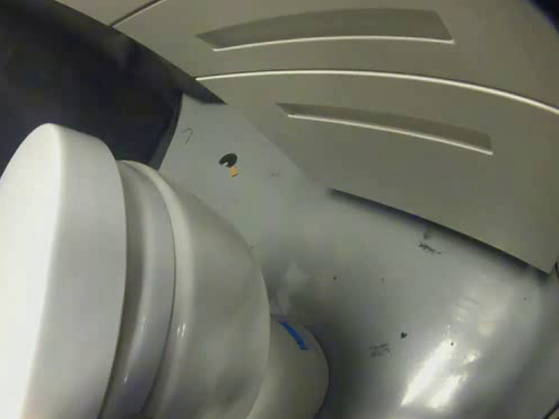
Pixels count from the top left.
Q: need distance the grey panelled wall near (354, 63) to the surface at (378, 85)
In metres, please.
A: Around 0.025 metres
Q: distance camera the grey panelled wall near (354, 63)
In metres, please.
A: Around 0.245 metres
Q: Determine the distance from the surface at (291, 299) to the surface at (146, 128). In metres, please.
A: Around 0.694 metres
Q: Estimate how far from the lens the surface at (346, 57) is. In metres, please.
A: Around 0.240 metres
